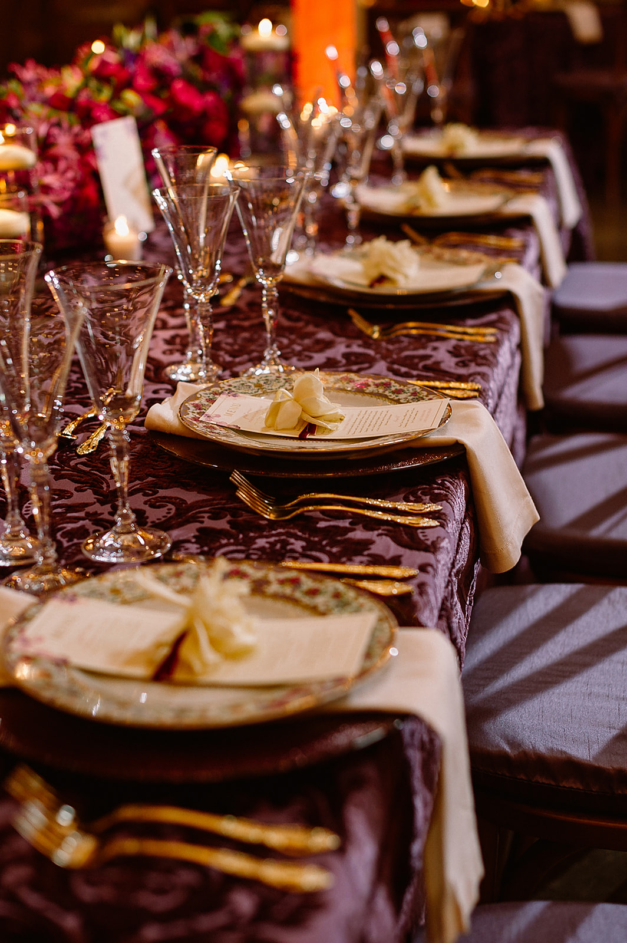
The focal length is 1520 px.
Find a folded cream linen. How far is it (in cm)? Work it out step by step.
Location: (483, 468)
Edge pixels: (169, 397), (531, 499)
Size in the image = √((531 − 169)² + (499 − 397)²) = 376 px
Actual size ≈ 31.7 cm
Distance = focal length × actual size / size in the image = 1520 × 31.7 / 376 = 128.1 cm
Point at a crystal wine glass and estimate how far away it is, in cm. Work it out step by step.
Location: (116, 378)
Edge pixels: (108, 262), (127, 562)
Size in the image = √((127 − 108)² + (562 − 262)²) = 301 px
Actual size ≈ 22.2 cm
Distance = focal length × actual size / size in the image = 1520 × 22.2 / 301 = 112.1 cm
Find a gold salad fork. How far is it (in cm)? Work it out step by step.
Location: (172, 815)
Edge pixels: (6, 790), (339, 843)
Size in the image = √((339 − 6)² + (843 − 790)²) = 337 px
Actual size ≈ 19.6 cm
Distance = focal length × actual size / size in the image = 1520 × 19.6 / 337 = 88.4 cm
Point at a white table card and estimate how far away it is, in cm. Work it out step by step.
Location: (349, 424)
Edge pixels: (204, 415), (439, 421)
Size in the image = √((439 − 204)² + (421 − 415)²) = 235 px
Actual size ≈ 19.8 cm
Distance = focal length × actual size / size in the image = 1520 × 19.8 / 235 = 128.1 cm
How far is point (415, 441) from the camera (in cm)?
124.7
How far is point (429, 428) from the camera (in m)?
1.234
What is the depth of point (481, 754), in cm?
129.5
